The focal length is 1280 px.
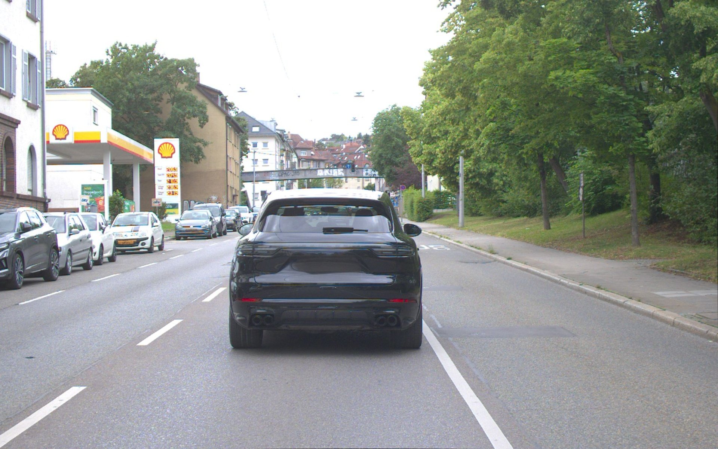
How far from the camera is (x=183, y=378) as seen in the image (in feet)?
36.5

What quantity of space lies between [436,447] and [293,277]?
4.17 meters

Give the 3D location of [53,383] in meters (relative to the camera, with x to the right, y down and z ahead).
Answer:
(-2.59, 1.39, 10.92)

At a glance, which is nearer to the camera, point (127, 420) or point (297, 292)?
point (127, 420)

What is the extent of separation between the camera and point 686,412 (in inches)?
374

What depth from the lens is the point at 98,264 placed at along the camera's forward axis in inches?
1294

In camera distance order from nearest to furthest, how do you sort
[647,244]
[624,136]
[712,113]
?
[712,113]
[647,244]
[624,136]

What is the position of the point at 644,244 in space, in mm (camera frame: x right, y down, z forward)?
(7292, 612, 32425)

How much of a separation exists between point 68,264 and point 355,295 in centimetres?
1719

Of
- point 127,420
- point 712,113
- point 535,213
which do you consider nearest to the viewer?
point 127,420

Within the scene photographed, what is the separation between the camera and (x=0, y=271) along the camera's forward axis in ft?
80.7

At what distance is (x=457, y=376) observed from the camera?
37.7 ft

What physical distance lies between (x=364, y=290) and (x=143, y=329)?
4.48 meters

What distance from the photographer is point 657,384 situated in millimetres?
10973

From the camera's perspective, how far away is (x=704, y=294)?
1935cm

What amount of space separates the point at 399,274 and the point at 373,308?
42cm

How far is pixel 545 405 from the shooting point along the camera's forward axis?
32.3ft

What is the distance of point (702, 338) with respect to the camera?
14730 mm

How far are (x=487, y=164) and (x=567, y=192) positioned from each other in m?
6.50

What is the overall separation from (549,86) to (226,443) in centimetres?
3202

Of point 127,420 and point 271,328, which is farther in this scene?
point 271,328

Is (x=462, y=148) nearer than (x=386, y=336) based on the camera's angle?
No

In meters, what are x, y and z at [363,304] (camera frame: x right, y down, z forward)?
(0.06, 0.79, 12.10)
